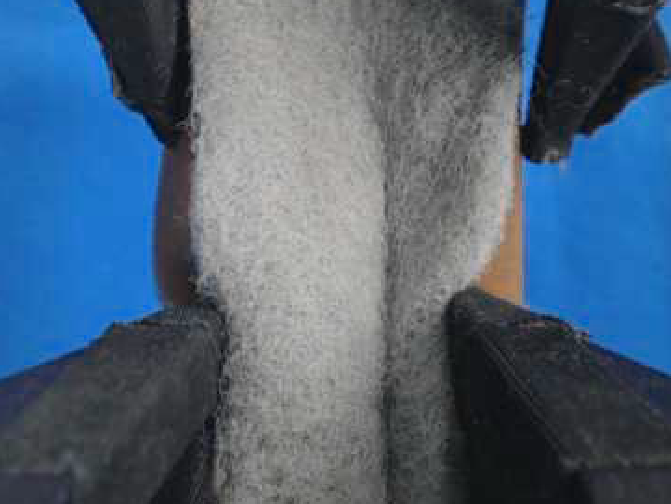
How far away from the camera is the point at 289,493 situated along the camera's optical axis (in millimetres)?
137

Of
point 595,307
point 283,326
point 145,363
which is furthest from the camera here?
point 595,307

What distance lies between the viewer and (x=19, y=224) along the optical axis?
275mm

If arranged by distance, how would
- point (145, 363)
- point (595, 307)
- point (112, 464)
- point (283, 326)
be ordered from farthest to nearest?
point (595, 307) → point (283, 326) → point (145, 363) → point (112, 464)

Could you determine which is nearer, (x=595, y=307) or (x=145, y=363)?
(x=145, y=363)

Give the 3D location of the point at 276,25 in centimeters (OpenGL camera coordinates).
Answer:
(-0.7, 2.8, -14.8)

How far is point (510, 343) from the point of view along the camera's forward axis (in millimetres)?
122

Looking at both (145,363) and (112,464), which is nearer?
(112,464)

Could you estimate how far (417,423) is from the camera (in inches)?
5.52

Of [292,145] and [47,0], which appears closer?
[292,145]

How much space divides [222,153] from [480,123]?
0.106 ft

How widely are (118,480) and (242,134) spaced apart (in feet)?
0.203

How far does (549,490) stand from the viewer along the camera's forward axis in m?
0.096

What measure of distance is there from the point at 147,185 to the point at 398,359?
5.90 inches

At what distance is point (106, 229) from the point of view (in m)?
0.276

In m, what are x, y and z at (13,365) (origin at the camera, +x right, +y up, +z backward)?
(-0.072, -0.026, -0.266)

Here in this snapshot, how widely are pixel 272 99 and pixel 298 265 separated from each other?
2.1 cm

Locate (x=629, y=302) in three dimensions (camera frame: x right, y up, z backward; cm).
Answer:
(7.0, -1.2, -28.1)

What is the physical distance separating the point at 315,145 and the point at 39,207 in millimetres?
147

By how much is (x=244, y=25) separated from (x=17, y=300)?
143 mm

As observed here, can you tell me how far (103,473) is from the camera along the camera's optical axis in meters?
0.087

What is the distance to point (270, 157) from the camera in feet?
0.472

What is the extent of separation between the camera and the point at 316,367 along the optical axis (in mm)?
140
